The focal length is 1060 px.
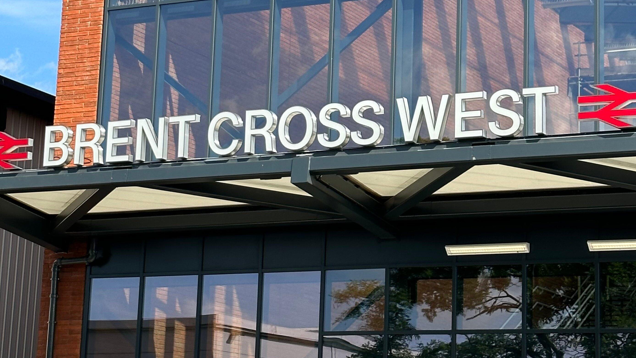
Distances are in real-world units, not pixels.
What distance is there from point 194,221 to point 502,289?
5.21 meters

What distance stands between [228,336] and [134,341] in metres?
1.74

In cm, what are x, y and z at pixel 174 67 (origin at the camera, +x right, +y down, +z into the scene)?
(-227, -175, 1672)

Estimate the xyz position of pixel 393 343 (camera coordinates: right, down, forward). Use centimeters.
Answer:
(117, 254, 1641)

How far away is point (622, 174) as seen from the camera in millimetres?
14035

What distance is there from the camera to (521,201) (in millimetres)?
15774

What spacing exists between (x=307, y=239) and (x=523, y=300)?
144 inches

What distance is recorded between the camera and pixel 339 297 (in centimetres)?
1688

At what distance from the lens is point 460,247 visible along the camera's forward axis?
52.0ft

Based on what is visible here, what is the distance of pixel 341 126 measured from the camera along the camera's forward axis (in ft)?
47.0

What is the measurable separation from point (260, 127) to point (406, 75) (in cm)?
229

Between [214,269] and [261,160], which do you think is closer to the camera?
[261,160]

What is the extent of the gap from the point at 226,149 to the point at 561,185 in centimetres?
482

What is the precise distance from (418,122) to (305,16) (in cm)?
322

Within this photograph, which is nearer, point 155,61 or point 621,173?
point 621,173

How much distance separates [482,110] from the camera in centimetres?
1372

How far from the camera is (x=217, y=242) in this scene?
1782cm

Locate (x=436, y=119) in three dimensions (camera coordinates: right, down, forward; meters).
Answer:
(1.56, -0.77, 13.89)

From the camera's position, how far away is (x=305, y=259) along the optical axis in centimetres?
1719

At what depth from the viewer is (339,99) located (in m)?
15.5

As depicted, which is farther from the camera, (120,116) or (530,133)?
(120,116)
